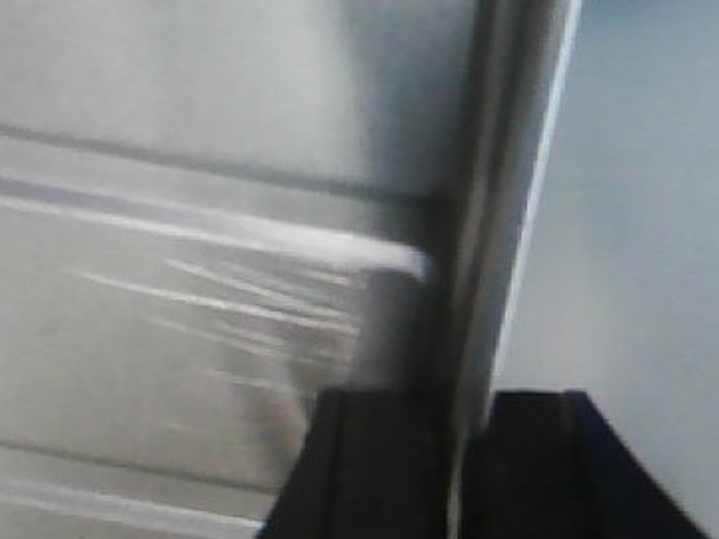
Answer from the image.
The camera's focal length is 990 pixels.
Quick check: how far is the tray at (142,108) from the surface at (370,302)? 3.6 cm
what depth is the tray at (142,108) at 12.0 cm
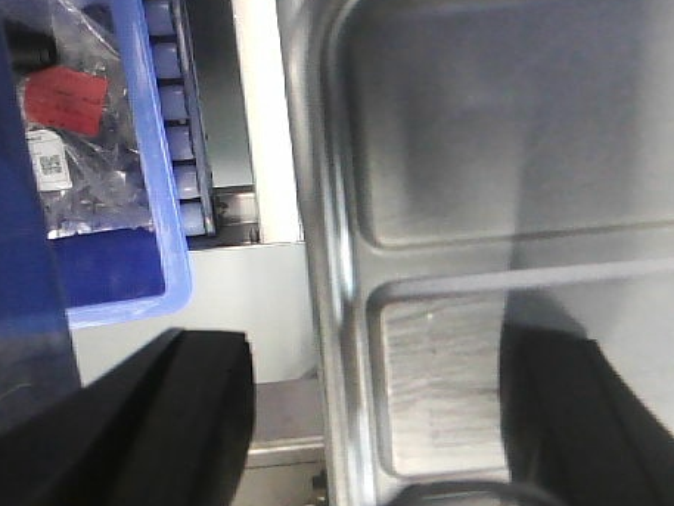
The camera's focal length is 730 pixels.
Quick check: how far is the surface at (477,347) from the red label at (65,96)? 57.2 cm
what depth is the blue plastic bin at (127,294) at 57.8 cm
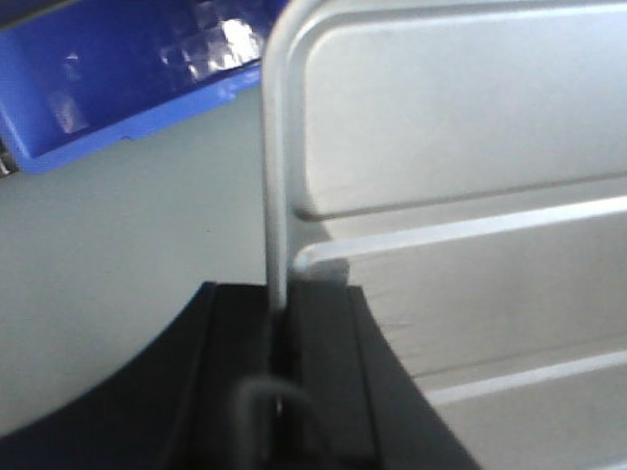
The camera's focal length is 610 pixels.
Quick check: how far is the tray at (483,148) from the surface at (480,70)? 1.8 cm
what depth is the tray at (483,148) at 14.4 cm
